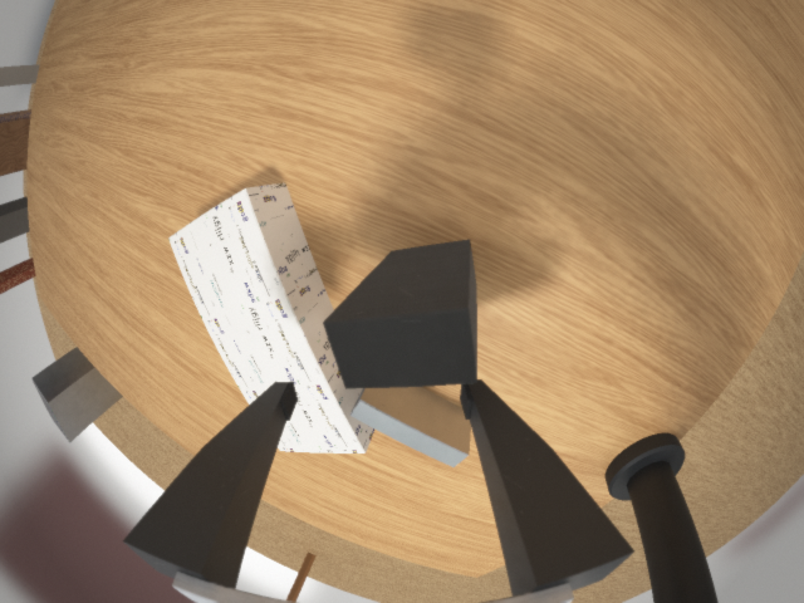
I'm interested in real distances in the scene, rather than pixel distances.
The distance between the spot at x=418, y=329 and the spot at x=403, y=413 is 12.6 cm.
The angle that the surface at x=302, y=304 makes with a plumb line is 0°.
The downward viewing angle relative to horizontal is 64°.
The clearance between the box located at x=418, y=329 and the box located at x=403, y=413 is 6.2 cm.
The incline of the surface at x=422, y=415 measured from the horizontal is 90°.
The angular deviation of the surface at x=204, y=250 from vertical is 90°.
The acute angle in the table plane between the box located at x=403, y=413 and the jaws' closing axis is 29°.
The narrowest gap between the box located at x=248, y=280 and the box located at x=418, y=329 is 5.4 cm.
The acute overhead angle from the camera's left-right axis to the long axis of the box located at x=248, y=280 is 72°.
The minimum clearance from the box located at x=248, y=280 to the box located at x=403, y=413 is 0.4 cm.
